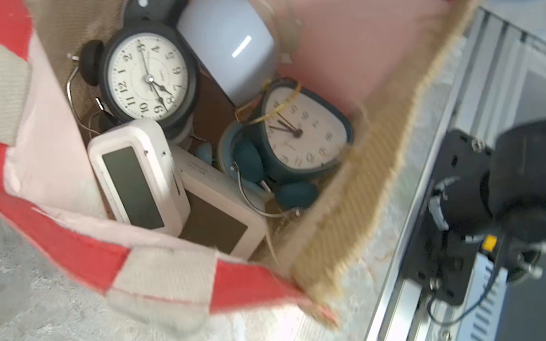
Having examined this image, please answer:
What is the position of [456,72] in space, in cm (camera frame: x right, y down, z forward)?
(24.1, -12.5, 51.4)

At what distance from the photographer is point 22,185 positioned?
0.436ft

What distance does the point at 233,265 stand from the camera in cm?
13.0

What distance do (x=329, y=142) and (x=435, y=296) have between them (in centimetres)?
22.3

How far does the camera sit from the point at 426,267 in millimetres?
402

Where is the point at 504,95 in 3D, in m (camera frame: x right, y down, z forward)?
(0.305, -0.096, 0.526)

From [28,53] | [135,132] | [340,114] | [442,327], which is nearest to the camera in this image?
[28,53]

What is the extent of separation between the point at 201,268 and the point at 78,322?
23.7 cm

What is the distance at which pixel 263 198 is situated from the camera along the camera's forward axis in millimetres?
283

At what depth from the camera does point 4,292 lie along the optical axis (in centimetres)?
25.3

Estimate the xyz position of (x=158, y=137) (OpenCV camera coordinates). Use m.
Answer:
(-0.085, -0.023, 0.223)

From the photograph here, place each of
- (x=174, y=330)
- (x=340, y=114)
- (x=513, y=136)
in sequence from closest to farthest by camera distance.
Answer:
1. (x=174, y=330)
2. (x=340, y=114)
3. (x=513, y=136)

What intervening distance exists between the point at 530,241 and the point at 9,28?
0.429 m

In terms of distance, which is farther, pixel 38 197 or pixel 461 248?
pixel 461 248

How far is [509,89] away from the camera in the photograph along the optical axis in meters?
0.531

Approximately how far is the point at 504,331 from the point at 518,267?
2.79 inches

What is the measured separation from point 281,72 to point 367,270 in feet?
0.737

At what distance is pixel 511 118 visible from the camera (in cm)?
51.6

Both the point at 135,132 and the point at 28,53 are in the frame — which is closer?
the point at 28,53

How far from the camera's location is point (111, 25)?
283mm

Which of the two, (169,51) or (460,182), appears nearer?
(169,51)

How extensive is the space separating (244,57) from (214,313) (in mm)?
195

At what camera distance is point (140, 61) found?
9.90 inches
